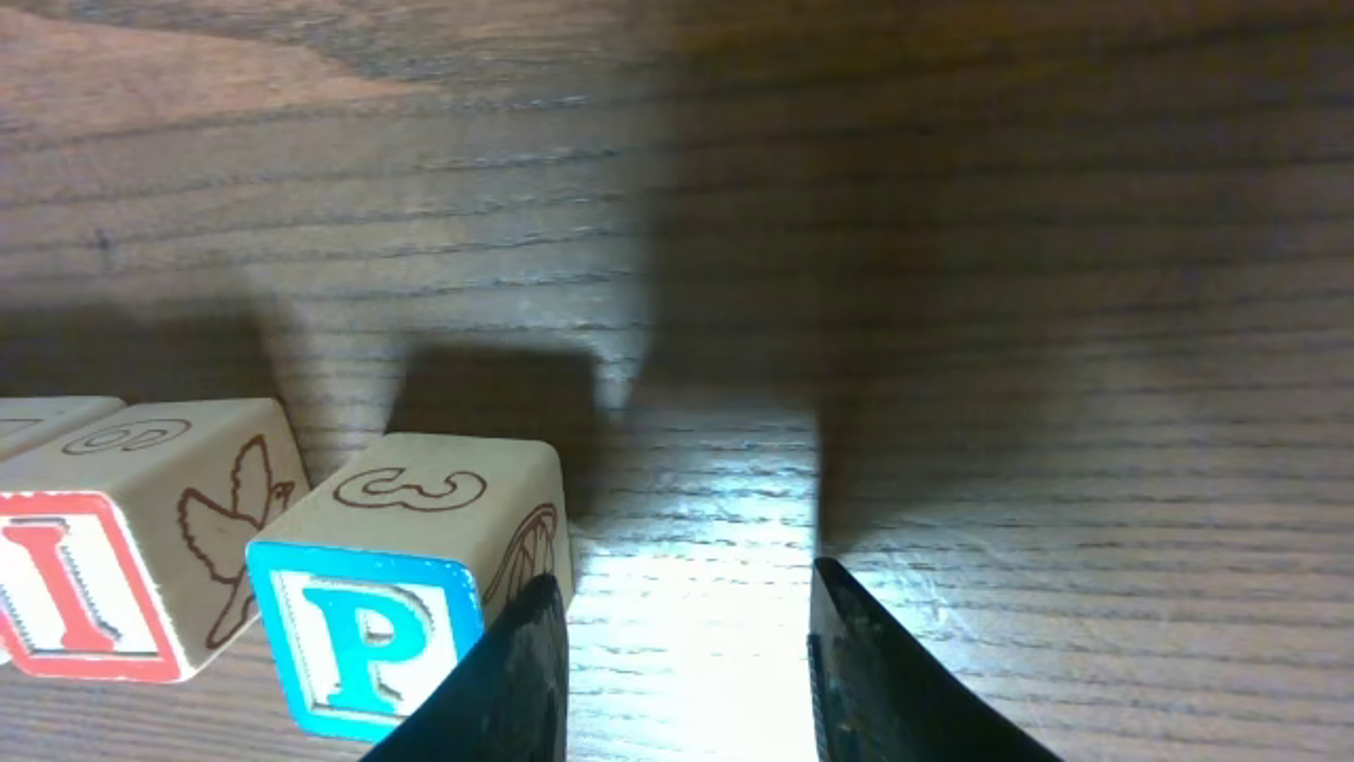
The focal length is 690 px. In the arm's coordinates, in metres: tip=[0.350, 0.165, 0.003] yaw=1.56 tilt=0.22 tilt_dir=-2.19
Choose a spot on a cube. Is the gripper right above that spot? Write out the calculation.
Cube: pixel (392, 564)
Spot straight below the gripper: (684, 576)
Error right in the picture ~ -0.029 m
Error up in the picture ~ 0.017 m
Picture right, in the arm's axes = (cos(yaw), sin(yaw)) = (cos(1.56), sin(1.56)) = (0.011, 1.000)
Picture up, in the arm's axes = (-sin(yaw), cos(yaw)) = (-1.000, 0.011)
Move = error right * picture right + error up * picture up = -0.029 * (0.011, 1.000) + 0.017 * (-1.000, 0.011) = (-0.017, -0.029) m
Target = tip + move = (0.350, 0.165) + (-0.017, -0.029) = (0.333, 0.136) m
Length of the move = sqrt((-0.017)**2 + (-0.029)**2) = 0.034 m
Lined up (within 0.02 m)? 0.034 >= 0.02, so no
